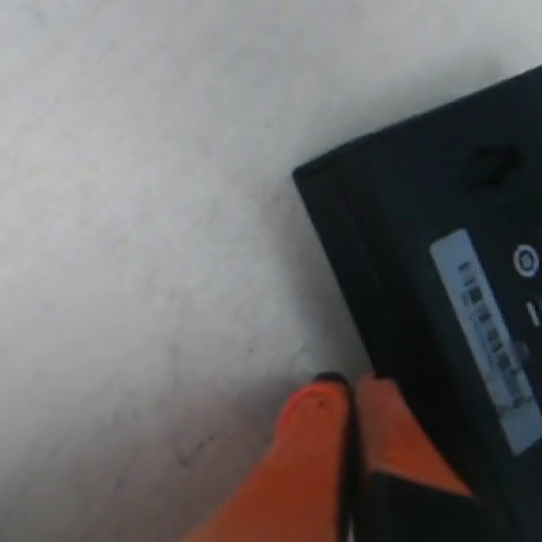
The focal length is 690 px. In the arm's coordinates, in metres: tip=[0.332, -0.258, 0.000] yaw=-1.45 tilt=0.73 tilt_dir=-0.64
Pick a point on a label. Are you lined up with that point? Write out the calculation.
Label: at (486, 341)
Spot straight below the gripper: (336, 419)
Gap right in the picture: about 0.012 m
Gap up in the picture: about 0.015 m
Picture right, in the arm's axes = (cos(yaw), sin(yaw)) = (cos(-1.45), sin(-1.45)) = (0.121, -0.993)
Picture up, in the arm's axes = (-sin(yaw), cos(yaw)) = (0.993, 0.121)
Move = gap right * picture right + gap up * picture up = 0.012 * (0.121, -0.993) + 0.015 * (0.993, 0.121) = (0.016, -0.010) m
Target = tip + move = (0.332, -0.258) + (0.016, -0.010) = (0.348, -0.268) m
Distance to move = sqrt(0.016^2 + (-0.010)^2) = 0.019 m
Lined up (within 0.02 m)? 0.019 < 0.02, so yes
